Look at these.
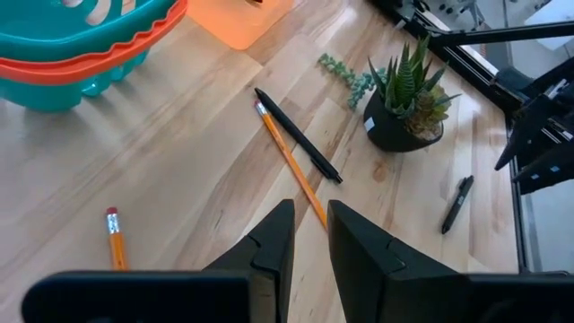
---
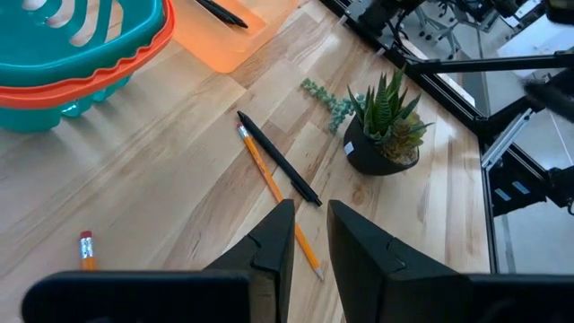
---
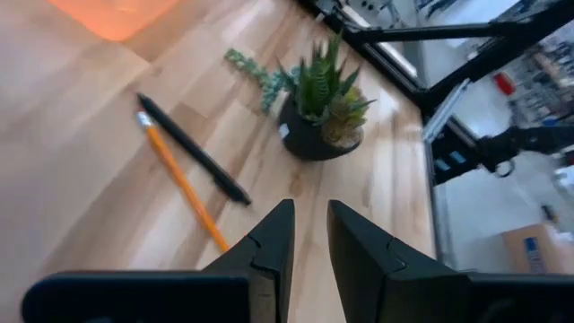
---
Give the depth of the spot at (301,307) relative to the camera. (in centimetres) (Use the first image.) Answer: 25.3
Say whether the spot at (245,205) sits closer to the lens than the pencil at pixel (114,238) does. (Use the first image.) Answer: No
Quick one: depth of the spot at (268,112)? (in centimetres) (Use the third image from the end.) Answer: 34.2
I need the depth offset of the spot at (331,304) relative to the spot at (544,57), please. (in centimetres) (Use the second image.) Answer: -26.0
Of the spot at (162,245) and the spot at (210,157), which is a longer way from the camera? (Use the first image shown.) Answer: spot at (210,157)
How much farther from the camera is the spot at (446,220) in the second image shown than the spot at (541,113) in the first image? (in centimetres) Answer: 12.5
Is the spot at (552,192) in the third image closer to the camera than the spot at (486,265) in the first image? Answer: No
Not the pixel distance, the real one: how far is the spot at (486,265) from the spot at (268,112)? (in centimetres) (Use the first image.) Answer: 35.5
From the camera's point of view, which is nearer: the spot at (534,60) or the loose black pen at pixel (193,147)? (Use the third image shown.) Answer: loose black pen at pixel (193,147)
